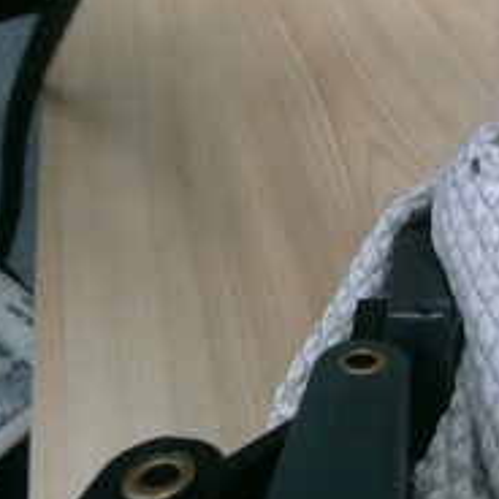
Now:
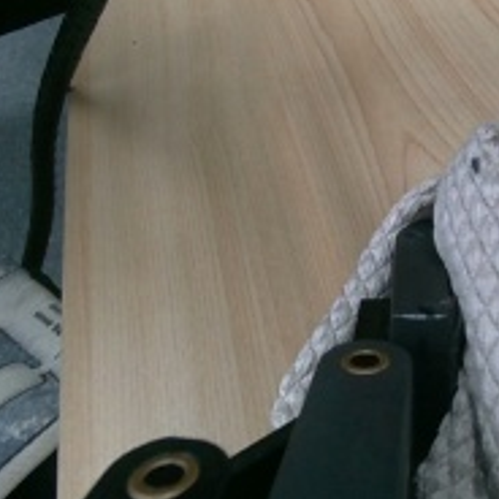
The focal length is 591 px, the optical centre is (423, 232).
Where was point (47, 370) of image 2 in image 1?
[19, 359]
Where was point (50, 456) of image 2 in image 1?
[23, 439]
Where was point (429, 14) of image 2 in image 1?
[395, 31]
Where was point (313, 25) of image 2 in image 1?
[284, 38]
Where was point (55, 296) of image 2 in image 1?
[26, 289]
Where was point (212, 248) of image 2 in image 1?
[186, 241]
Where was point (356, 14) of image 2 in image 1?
[326, 29]
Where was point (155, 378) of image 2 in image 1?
[130, 361]
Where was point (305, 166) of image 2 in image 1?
[275, 168]
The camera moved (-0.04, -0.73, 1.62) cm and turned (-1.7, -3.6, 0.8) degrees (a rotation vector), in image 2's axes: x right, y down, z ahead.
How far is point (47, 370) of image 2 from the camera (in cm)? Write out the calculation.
Match in image 1: (19, 359)
Lens distortion: small
With the camera's turn undone = (19, 359) rotated by (1.7, 3.6, -0.8) degrees = (75, 341)
Parallax in y = 341 − 370 = -29 px
Pixels from centre = 341 − 232 = 109 px
Depth = (focal length × move down − pixels from centre × move ahead) / parallax = (591 × (-0.73) − 109 × 1.62) / (-29) = (-431.43 − 176.58) / (-29) = -608.01 / (-29) = 21.0 cm
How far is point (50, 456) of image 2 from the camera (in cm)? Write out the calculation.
Match in image 1: (23, 439)
Lens distortion: small
With the camera's turn undone = (23, 439) rotated by (1.7, 3.6, -0.8) degrees = (81, 417)
Parallax in y = 417 − 456 = -39 px
Pixels from centre = 417 − 232 = 185 px
Depth = (focal length × move down − pixels from centre × move ahead) / parallax = (591 × (-0.73) − 185 × 1.62) / (-39) = (-431.43 − 299.7) / (-39) = -731.13 / (-39) = 18.7 cm
